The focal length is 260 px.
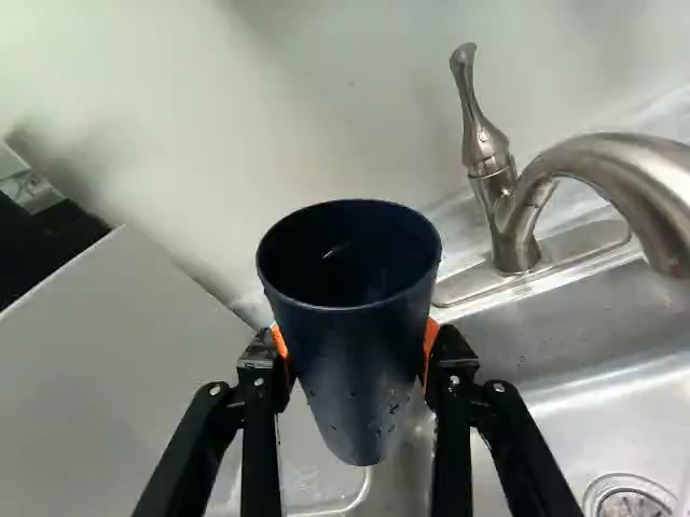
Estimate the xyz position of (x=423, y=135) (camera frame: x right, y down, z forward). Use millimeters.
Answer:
(96, -189, 360)

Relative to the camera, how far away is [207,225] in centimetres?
45.3

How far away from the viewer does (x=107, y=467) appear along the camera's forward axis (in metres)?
0.270

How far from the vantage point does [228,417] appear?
11.3 cm

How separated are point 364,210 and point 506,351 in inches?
14.56

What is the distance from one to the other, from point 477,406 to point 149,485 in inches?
5.02

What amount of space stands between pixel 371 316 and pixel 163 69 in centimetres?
44.8

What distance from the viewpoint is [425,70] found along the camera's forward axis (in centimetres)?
31.8

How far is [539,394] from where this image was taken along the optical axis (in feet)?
1.282

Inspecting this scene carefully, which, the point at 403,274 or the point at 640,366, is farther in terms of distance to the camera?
the point at 640,366

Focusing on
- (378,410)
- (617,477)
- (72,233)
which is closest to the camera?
(378,410)

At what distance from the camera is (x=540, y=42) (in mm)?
296

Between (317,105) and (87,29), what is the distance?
298mm

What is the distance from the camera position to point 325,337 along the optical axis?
0.084 meters

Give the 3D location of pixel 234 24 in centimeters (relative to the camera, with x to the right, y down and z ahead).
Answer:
(-14.2, -29.1, 29.8)

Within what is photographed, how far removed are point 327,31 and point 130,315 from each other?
1.451 feet

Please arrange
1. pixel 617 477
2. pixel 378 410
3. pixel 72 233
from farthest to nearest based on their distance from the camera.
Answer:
pixel 72 233
pixel 617 477
pixel 378 410

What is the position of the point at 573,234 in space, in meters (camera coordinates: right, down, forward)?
(0.298, -0.048, 0.348)

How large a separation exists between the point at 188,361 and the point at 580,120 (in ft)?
2.161

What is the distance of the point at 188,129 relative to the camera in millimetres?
366

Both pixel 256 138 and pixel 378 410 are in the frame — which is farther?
pixel 256 138

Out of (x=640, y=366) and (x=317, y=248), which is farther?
(x=640, y=366)

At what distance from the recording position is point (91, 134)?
0.372m
